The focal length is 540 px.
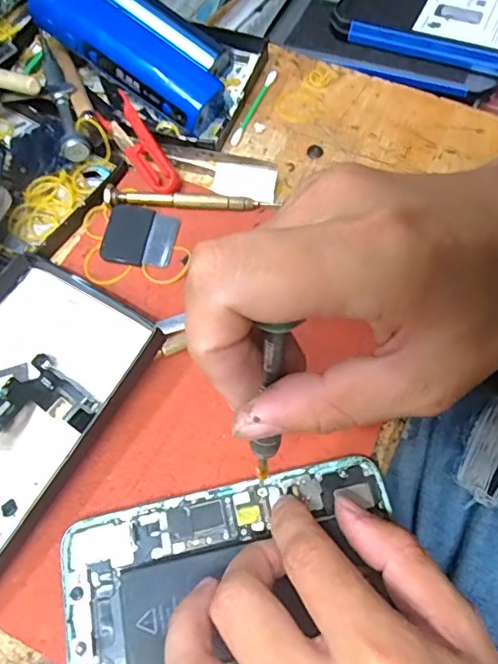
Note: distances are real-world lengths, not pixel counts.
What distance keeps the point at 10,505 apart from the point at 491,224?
0.766 feet

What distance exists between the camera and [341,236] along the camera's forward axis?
136mm

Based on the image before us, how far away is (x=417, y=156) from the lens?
13.79 inches

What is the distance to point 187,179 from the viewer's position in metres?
0.353

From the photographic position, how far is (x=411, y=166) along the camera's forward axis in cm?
34.9

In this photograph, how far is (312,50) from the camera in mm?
407

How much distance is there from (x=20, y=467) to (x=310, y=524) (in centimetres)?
14.0

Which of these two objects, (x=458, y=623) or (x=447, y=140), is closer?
(x=458, y=623)

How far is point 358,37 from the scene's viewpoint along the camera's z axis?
1.302 feet

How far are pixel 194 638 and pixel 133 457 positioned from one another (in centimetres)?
10.0

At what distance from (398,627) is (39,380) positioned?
7.45 inches

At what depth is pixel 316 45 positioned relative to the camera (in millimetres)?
411

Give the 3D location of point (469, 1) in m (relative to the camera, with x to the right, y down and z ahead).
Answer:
(0.169, -0.254, 0.409)

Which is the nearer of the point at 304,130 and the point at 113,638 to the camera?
the point at 113,638

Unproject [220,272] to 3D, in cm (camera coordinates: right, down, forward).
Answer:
(-0.7, -1.5, 13.4)

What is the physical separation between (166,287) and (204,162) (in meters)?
0.095

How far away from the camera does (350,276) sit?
13.5cm

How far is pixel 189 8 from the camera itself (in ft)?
1.810

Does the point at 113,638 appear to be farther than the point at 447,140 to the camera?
No

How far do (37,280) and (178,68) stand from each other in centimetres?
15.8

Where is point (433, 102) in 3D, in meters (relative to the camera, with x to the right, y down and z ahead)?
(0.127, -0.158, 0.369)

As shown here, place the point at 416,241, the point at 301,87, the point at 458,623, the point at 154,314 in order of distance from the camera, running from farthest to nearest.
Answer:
the point at 301,87 → the point at 154,314 → the point at 458,623 → the point at 416,241

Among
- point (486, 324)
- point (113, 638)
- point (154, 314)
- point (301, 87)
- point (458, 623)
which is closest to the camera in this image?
point (486, 324)
